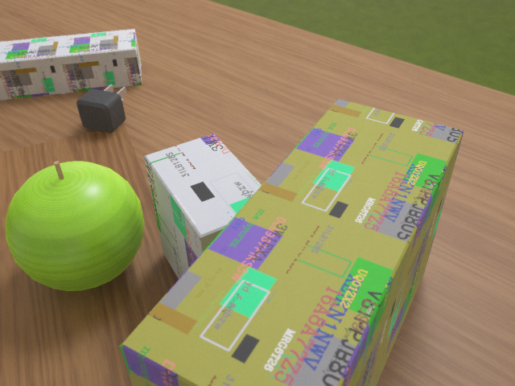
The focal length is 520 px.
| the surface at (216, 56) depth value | 52 centimetres |
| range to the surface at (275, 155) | 39 centimetres |
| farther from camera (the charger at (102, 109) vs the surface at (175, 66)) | the surface at (175, 66) |
